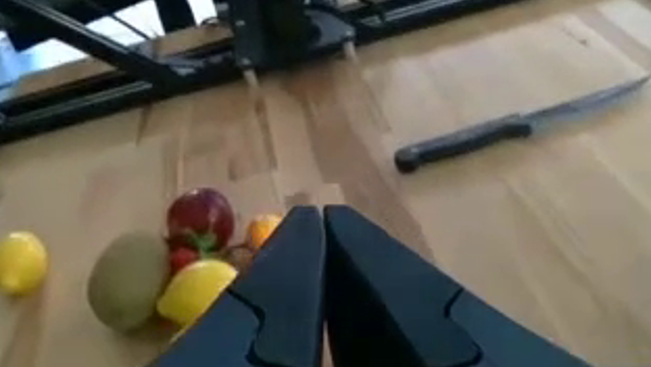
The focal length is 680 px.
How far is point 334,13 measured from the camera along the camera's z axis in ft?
2.320

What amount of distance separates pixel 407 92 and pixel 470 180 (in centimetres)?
13.9

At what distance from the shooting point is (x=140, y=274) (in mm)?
434

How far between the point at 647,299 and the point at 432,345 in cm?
36.7

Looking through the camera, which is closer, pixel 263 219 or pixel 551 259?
pixel 551 259

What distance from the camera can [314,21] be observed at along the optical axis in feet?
2.316

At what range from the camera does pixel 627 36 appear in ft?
1.999

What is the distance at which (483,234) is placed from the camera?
1.486 feet

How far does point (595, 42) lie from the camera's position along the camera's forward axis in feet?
2.007

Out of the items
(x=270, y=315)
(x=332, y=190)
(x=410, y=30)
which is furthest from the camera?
(x=410, y=30)

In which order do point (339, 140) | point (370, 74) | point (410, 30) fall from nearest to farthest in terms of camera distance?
point (339, 140)
point (370, 74)
point (410, 30)

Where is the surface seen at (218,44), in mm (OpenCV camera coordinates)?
(-121, -156, 744)

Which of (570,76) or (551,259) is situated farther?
(570,76)

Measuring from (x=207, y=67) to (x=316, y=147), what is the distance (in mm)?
188

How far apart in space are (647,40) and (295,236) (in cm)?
59.1

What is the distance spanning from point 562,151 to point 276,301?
467mm

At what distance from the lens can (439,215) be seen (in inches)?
18.72

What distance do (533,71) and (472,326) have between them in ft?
1.846

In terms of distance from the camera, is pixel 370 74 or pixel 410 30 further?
pixel 410 30

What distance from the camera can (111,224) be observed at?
54.5 cm

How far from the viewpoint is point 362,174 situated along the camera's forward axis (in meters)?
0.529

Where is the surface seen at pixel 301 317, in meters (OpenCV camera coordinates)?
(-0.003, 0.013, 0.069)

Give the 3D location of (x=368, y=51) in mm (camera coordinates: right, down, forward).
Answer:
(43, -136, 690)
